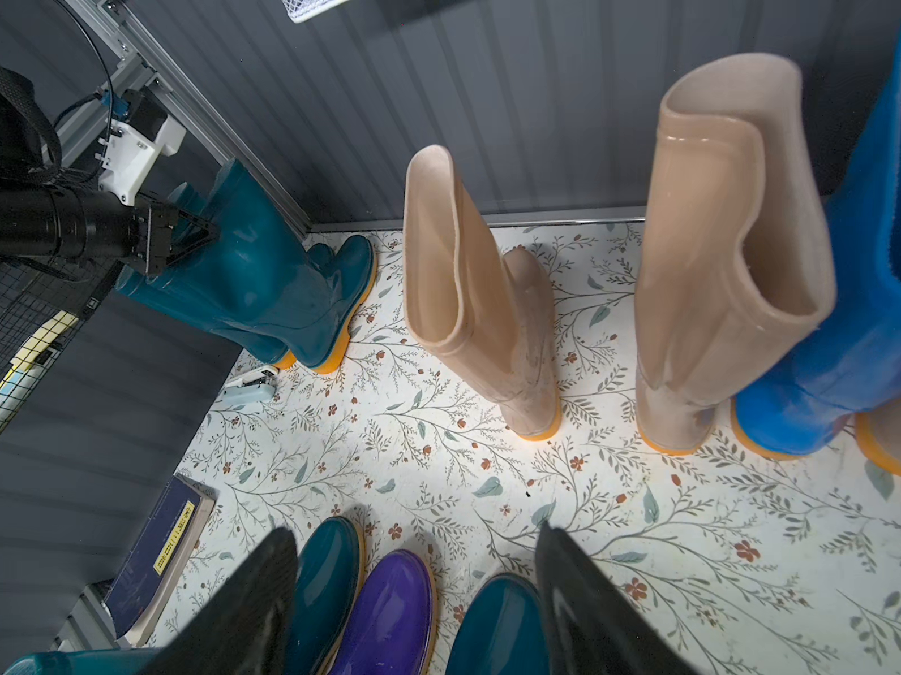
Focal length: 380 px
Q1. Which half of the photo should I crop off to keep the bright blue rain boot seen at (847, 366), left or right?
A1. left

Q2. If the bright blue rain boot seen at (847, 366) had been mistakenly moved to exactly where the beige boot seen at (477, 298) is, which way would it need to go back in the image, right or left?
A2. right

